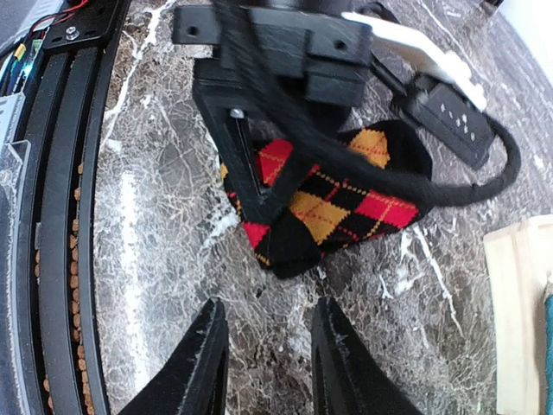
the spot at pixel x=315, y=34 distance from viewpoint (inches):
2.9
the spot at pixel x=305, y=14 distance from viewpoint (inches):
2.8
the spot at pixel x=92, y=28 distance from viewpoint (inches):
7.9
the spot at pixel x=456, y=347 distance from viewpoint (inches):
6.7
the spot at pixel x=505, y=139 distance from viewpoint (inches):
4.0
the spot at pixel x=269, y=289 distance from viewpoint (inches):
6.6
